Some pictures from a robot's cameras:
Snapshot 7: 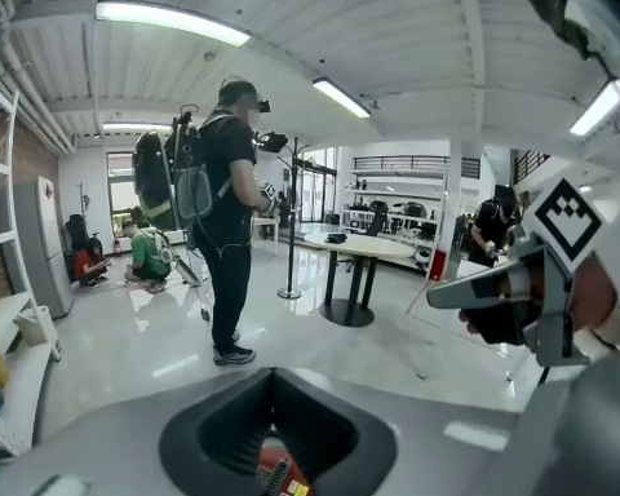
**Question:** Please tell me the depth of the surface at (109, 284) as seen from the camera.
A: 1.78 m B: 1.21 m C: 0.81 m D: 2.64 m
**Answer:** A: 1.78 m

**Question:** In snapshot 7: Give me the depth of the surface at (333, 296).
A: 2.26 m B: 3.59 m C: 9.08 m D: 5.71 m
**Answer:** A: 2.26 m

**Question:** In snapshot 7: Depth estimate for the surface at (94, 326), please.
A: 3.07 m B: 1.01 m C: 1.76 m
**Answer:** B: 1.01 m

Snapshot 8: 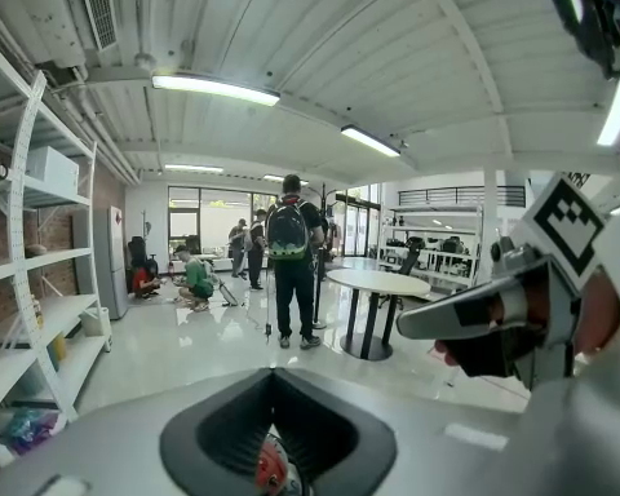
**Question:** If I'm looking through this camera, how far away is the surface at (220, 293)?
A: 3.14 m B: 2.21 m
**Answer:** A: 3.14 m

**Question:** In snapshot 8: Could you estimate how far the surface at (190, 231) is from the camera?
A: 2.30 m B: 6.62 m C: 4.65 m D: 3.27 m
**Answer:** C: 4.65 m

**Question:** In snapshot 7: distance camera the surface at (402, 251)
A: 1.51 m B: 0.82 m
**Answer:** A: 1.51 m

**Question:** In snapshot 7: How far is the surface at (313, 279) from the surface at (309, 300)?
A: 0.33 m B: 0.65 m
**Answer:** B: 0.65 m

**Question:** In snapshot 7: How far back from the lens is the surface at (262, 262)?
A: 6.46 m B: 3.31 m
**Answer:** B: 3.31 m

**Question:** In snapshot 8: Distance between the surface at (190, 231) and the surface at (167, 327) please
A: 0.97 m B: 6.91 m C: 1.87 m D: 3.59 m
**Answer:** D: 3.59 m

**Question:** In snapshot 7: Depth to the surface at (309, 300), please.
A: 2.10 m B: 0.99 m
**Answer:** A: 2.10 m

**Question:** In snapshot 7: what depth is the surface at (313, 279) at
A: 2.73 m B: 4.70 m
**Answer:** A: 2.73 m

